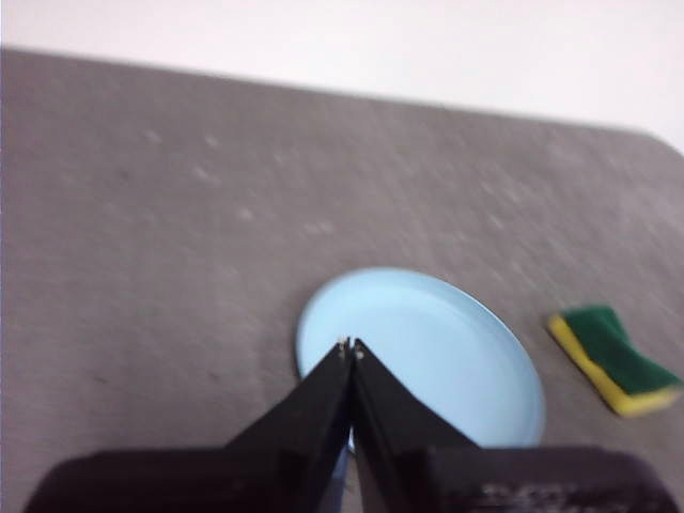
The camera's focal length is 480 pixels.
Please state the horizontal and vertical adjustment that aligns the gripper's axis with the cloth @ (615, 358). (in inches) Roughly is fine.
right: 9, down: 7
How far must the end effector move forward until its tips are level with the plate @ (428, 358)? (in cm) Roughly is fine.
25
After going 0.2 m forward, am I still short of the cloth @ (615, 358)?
Yes
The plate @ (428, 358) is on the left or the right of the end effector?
right
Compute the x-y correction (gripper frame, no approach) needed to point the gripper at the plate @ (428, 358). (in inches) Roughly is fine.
right: 3, down: 6
